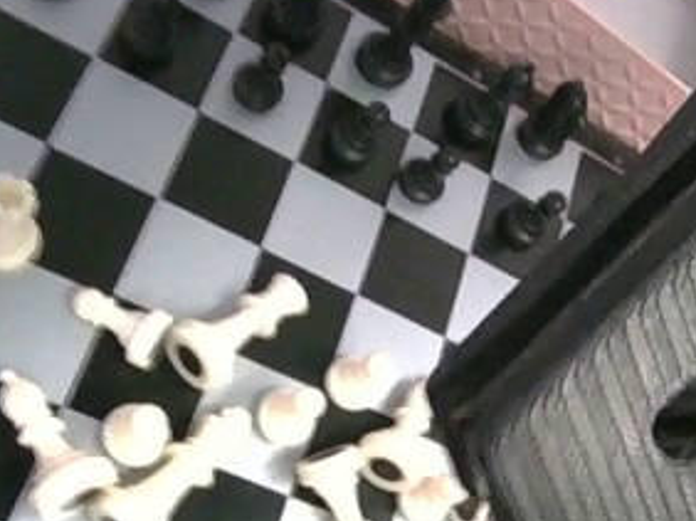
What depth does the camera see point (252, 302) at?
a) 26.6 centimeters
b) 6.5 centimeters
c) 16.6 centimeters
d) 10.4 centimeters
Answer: a
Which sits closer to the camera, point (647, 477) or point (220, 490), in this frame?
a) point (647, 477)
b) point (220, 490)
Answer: a
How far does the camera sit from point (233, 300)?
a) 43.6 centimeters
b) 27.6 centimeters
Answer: b
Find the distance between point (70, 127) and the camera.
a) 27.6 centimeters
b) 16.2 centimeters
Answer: a
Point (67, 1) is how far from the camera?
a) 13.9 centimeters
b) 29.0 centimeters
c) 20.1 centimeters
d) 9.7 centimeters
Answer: b
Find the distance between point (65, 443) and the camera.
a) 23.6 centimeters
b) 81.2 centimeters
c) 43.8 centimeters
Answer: a
